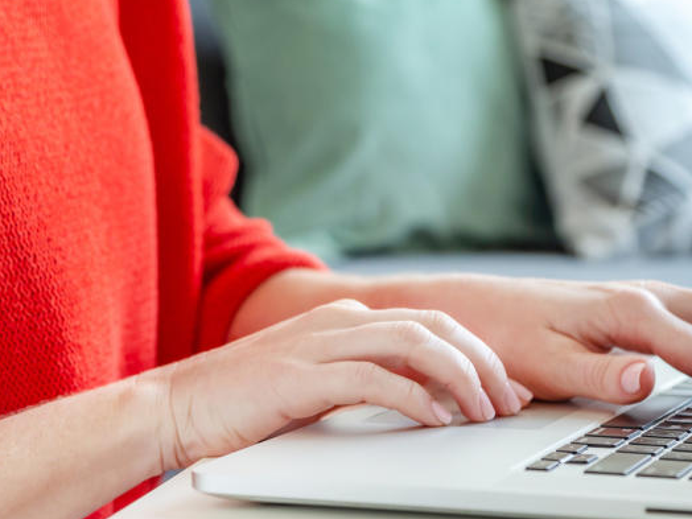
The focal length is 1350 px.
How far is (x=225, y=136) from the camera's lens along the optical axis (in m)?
1.86

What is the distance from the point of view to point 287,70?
1.77 meters

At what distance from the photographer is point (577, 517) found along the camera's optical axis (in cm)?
48

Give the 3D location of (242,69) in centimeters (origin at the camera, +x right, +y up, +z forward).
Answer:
(-14, 25, 179)

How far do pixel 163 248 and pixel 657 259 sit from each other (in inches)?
36.4

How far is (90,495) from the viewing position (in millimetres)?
623

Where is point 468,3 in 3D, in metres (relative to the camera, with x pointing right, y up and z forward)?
(0.17, 0.36, 1.87)

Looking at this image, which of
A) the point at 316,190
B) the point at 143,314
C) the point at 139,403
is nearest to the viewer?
the point at 139,403

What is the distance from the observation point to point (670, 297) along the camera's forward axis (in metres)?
0.74

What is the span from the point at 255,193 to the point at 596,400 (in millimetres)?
1138

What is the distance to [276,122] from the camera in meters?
1.79

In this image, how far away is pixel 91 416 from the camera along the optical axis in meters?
0.63

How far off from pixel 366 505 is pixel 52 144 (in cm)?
43

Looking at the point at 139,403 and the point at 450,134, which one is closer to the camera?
the point at 139,403

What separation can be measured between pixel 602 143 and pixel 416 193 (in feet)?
0.85

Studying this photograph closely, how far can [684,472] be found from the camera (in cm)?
51

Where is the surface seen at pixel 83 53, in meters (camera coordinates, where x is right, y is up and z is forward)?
(-0.18, 0.14, 0.92)

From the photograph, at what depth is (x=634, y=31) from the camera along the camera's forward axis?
185 centimetres

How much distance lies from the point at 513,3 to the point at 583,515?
151 cm

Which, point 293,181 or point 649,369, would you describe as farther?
point 293,181

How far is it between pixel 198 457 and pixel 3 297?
0.76 ft

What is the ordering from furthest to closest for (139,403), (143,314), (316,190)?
(316,190)
(143,314)
(139,403)
